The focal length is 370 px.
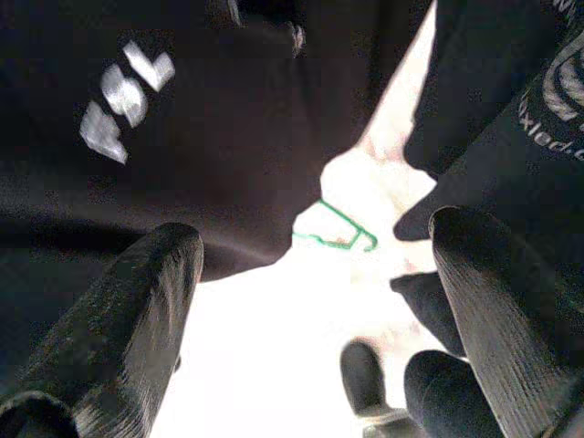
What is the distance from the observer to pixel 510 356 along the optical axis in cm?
6.5

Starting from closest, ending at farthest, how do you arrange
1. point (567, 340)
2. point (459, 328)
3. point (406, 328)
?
1. point (567, 340)
2. point (459, 328)
3. point (406, 328)

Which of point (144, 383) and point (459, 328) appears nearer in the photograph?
point (144, 383)

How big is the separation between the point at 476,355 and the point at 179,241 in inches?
2.79

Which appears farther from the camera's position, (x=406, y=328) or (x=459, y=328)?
(x=406, y=328)

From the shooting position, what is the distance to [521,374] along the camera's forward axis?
0.062 m

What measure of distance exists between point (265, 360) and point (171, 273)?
0.633 meters

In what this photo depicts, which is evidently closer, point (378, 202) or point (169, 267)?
point (169, 267)

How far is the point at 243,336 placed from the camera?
673 mm

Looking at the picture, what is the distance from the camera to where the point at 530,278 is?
65 millimetres

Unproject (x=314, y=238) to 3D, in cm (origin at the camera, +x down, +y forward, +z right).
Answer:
(3.8, 69.0, 3.4)

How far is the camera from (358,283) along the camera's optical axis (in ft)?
2.170

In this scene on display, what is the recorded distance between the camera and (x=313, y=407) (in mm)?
630

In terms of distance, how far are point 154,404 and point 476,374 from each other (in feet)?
0.220

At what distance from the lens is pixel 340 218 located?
2.277 feet

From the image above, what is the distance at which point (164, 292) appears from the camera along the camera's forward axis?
7.1 centimetres

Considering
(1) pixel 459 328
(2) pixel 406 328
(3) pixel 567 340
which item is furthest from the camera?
(2) pixel 406 328

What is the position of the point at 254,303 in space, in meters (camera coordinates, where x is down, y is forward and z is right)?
(0.157, 0.681, -0.078)

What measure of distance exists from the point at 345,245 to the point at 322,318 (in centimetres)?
13.8

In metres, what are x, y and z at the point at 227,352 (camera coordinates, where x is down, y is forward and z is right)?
(0.245, 0.672, -0.126)

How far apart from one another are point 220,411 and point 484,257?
696 millimetres

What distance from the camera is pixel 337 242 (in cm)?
68.4

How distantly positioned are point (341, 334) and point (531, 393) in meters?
0.613
